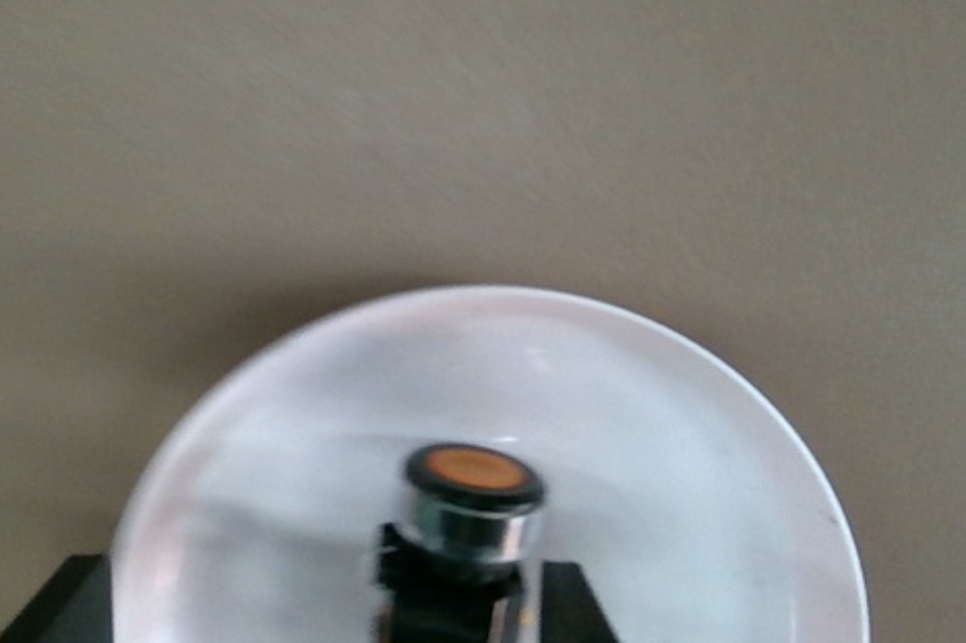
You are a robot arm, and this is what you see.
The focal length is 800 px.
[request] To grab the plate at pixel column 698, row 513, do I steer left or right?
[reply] Right.
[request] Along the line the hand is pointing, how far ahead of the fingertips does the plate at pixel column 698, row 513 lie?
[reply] 1.6 inches.
